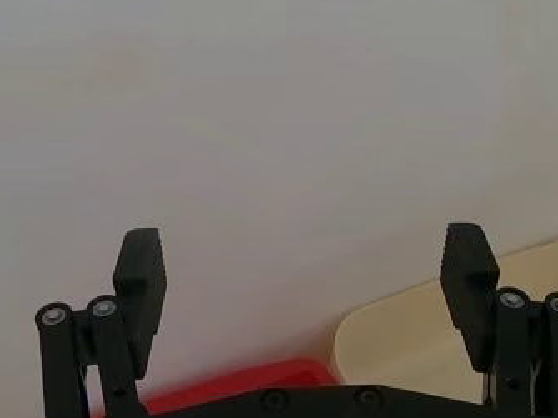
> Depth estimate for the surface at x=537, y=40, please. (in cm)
41.8 centimetres
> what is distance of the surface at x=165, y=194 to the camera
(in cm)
30.4 centimetres
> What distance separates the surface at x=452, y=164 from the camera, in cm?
44.4 centimetres
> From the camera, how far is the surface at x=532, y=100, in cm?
45.7 centimetres
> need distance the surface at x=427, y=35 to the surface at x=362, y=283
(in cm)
18.3 centimetres
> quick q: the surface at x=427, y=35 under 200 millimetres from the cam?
no
